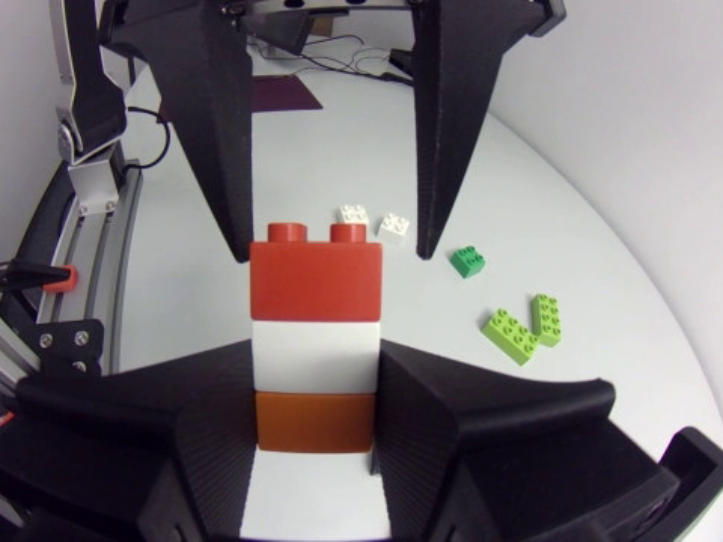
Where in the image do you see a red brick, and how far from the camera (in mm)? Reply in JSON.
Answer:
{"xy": [315, 279], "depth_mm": 80}

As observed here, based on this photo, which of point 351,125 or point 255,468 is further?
point 351,125

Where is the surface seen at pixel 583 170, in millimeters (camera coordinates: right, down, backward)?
(532, -223, -661)

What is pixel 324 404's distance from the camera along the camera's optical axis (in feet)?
0.270

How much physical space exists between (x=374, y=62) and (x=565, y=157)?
719mm

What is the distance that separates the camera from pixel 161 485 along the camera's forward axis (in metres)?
0.030

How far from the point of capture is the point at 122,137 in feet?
1.591

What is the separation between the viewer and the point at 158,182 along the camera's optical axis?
0.419 meters

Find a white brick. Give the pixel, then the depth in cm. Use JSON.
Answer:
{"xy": [315, 354], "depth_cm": 8.1}

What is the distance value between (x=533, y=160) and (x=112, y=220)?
84.4cm

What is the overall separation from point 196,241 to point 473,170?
1.635 feet

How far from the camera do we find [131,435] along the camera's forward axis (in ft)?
0.111

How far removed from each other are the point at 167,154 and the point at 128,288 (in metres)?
0.278

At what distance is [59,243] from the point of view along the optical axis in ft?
0.909

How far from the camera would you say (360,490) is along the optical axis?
233 millimetres

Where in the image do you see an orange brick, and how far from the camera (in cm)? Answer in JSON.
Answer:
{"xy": [314, 419], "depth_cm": 8.2}

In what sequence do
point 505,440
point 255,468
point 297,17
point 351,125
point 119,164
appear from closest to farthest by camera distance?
point 505,440, point 255,468, point 119,164, point 351,125, point 297,17

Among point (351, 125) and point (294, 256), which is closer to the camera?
point (294, 256)

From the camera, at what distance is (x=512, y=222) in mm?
521

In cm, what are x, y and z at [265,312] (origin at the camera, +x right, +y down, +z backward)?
(-2.2, 1.0, -7.9)
